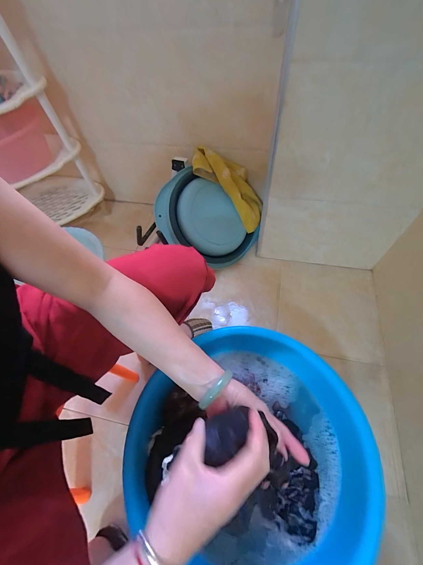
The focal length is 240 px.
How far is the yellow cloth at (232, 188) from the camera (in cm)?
83.6
